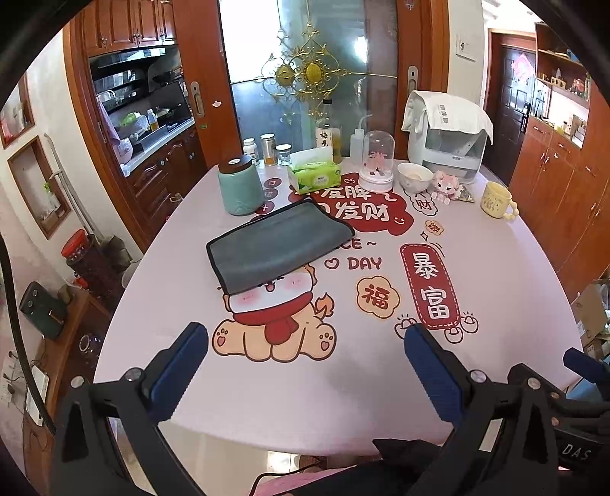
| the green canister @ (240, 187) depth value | 54.3 centimetres. |
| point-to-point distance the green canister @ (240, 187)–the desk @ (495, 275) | 64.9 centimetres. |
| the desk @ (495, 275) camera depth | 40.6 centimetres. |
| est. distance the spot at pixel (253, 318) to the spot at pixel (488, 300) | 47.1 centimetres. |
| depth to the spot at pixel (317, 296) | 41.9 centimetres. |
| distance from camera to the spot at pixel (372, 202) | 60.6 centimetres. |
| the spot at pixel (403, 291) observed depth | 41.0 centimetres. |
